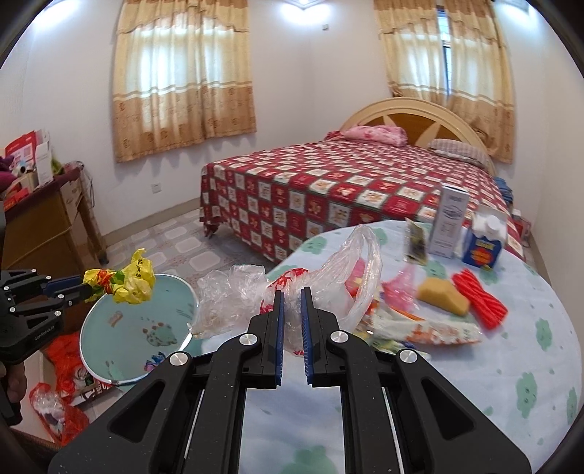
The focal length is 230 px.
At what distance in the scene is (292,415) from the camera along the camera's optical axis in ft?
0.493

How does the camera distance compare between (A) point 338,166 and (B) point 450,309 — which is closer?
(B) point 450,309

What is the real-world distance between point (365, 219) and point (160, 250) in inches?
59.79

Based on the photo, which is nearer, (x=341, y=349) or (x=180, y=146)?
(x=341, y=349)

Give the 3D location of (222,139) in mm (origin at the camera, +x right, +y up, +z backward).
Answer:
(-701, 1055, -2154)

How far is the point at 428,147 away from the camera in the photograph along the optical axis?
191.5 cm

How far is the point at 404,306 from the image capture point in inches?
9.38

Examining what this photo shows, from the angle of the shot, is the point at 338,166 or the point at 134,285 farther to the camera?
the point at 338,166

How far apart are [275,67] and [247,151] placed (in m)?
1.172

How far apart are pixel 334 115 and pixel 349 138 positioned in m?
0.776

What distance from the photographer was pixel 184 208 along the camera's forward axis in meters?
2.137

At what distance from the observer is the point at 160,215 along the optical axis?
1.965m

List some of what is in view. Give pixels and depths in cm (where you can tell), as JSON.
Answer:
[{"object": "clear plastic bag", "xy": [328, 284]}, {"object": "basin", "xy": [109, 328], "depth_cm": 28.6}]

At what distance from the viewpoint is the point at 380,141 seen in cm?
188.5

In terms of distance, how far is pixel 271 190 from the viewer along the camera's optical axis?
36.60 inches

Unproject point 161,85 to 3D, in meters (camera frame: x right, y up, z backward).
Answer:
(-1.131, 1.377, -1.420)

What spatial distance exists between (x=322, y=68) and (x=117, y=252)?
10.446 ft

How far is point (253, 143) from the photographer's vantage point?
243.5 cm
